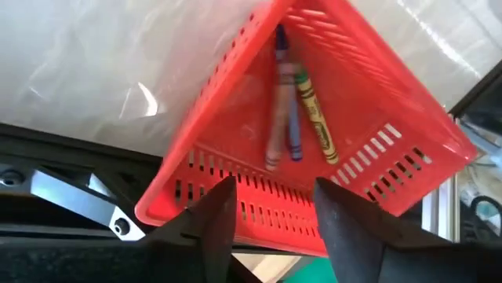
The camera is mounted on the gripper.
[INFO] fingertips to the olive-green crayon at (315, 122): right: 3.3 centimeters, up: 0.9 centimeters, forward: 7.4 centimeters
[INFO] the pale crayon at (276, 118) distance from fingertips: 6.7 centimeters
